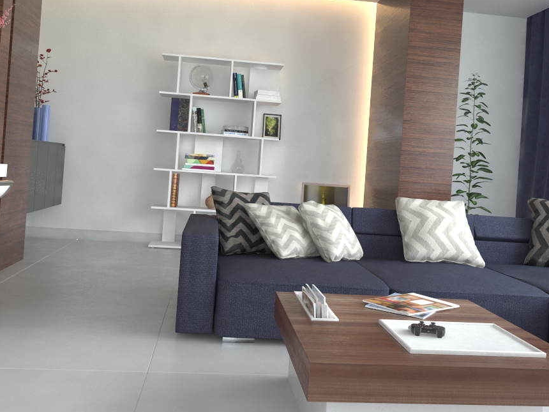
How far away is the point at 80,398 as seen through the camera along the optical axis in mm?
1988

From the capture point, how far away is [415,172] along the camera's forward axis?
4.63 metres

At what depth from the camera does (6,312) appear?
9.62 ft

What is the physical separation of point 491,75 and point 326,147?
6.15 feet

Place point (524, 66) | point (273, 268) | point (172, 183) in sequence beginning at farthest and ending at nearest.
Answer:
point (524, 66) > point (172, 183) > point (273, 268)

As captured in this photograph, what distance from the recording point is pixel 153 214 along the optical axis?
5.58m

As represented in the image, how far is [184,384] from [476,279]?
164cm

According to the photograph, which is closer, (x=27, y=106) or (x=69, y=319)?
(x=69, y=319)

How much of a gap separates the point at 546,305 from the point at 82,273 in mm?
2937

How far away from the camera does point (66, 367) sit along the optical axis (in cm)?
225

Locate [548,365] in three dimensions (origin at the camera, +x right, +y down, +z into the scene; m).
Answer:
(0.75, 0.44, 1.58)

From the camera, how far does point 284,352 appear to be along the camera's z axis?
102 inches

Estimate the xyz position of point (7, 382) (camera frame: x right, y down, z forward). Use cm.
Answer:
(-95, 63, 208)

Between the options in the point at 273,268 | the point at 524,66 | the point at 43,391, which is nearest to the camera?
the point at 43,391

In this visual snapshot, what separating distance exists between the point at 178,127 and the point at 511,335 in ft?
13.2

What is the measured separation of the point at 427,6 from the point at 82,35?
10.6 ft

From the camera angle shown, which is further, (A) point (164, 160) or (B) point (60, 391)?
(A) point (164, 160)

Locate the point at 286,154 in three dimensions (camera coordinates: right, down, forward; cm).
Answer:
(12, -52, 568)

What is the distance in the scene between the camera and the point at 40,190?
187 inches

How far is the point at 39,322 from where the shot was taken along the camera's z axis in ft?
9.21

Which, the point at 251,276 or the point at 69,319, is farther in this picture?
the point at 69,319

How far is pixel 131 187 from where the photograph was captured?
5.54m

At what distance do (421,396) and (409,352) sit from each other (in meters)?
0.13
